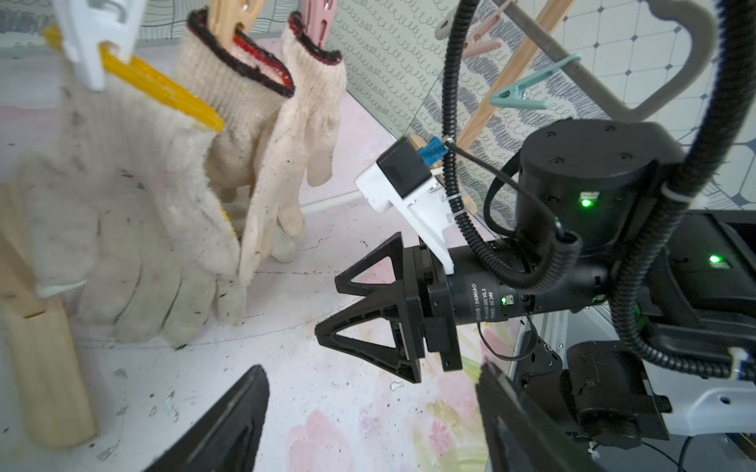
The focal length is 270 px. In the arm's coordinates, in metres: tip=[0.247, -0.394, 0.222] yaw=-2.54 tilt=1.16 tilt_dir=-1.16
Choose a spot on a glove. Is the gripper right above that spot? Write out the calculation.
Glove: at (297, 143)
Going straight down, the gripper lands at: (282, 421)
Error right in the picture ≈ -0.047 m (measured in the arm's xy plane; from this camera angle, the point appears right of the landing spot)
Error up in the picture ≈ 0.188 m
Picture right, in the arm's axes = (cos(yaw), sin(yaw)) = (cos(-2.54), sin(-2.54)) = (-0.824, -0.566)
Picture up, in the arm's axes = (-sin(yaw), cos(yaw)) = (0.566, -0.824)
Move = error right · picture right + error up · picture up = -0.047 · (-0.824, -0.566) + 0.188 · (0.566, -0.824) = (0.145, -0.128) m
New position = tip + move = (0.247, -0.394) + (0.145, -0.128) = (0.392, -0.522) m
Distance to move = √(0.145² + (-0.128)²) = 0.193 m
Lined up (within 0.02 m)? 0.193 ≥ 0.02, so no
